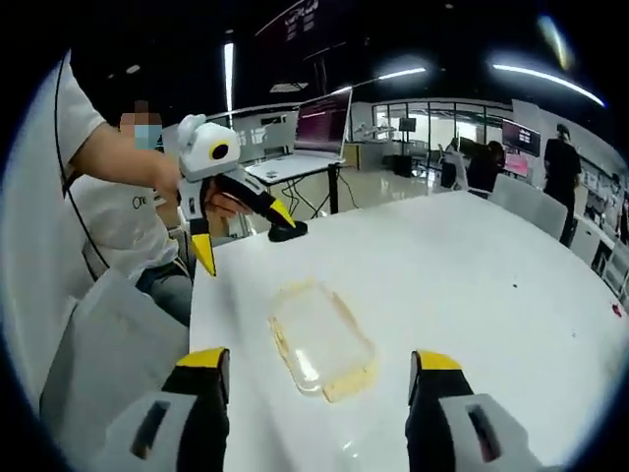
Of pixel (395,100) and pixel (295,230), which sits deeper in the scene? pixel (395,100)
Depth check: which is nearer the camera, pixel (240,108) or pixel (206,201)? pixel (206,201)
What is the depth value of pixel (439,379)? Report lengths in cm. around 6.4 cm
